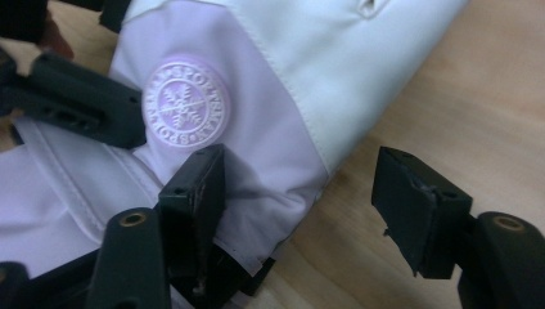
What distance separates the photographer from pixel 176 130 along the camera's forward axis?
97mm

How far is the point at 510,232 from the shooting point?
0.057 m

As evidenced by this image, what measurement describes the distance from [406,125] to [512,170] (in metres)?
0.044

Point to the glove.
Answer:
(270, 83)

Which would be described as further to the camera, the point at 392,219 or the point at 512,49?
the point at 512,49

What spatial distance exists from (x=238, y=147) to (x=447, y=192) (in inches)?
2.38

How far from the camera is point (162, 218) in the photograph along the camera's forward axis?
6.6cm

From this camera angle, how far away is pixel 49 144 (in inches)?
4.48

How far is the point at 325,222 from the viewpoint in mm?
120

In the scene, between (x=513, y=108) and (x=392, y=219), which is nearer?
(x=392, y=219)

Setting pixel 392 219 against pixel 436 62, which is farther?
pixel 436 62

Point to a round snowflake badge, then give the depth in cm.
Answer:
(185,104), 10.2 cm

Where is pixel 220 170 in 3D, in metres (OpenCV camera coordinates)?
(-0.016, 0.005, 0.089)

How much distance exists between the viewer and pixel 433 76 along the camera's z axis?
134mm

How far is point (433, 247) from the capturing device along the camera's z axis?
2.64 inches

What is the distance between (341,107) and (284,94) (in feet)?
0.068

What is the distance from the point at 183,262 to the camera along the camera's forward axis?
2.73 inches

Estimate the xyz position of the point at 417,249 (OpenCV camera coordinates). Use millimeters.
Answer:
(37, 24, 71)

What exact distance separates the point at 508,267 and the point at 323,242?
7.4 cm
